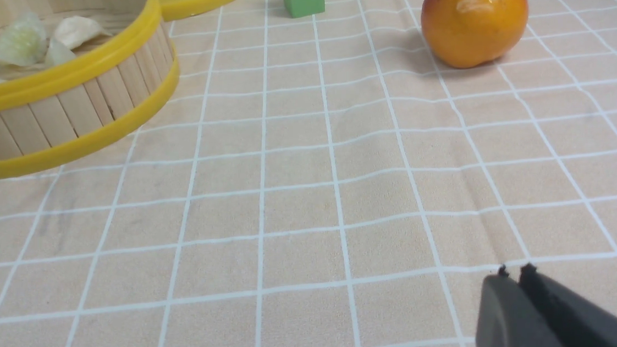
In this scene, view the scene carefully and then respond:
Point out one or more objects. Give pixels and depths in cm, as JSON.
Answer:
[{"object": "steamer", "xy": [64, 104], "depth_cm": 34.6}]

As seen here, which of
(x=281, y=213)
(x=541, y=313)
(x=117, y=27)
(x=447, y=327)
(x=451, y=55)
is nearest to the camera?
(x=541, y=313)

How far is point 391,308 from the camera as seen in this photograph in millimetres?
248

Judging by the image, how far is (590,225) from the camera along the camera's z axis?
0.275 metres

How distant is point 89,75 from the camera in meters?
0.345

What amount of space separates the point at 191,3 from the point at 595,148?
0.402 metres

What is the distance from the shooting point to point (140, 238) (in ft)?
0.994

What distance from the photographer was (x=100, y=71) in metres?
0.351

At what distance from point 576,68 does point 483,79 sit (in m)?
0.072

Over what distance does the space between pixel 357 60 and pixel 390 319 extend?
257 millimetres

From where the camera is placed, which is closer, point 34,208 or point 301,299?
point 301,299

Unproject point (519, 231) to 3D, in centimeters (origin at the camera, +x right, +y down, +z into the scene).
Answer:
(11.8, 3.2, 27.7)

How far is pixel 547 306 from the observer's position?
0.093 meters

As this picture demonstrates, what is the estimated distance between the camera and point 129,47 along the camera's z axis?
0.365 meters

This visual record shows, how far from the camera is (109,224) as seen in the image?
0.315 m

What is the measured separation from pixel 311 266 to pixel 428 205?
8.1 cm

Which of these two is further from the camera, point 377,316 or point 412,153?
point 412,153

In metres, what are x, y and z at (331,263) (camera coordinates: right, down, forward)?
(0.013, 0.050, 0.274)
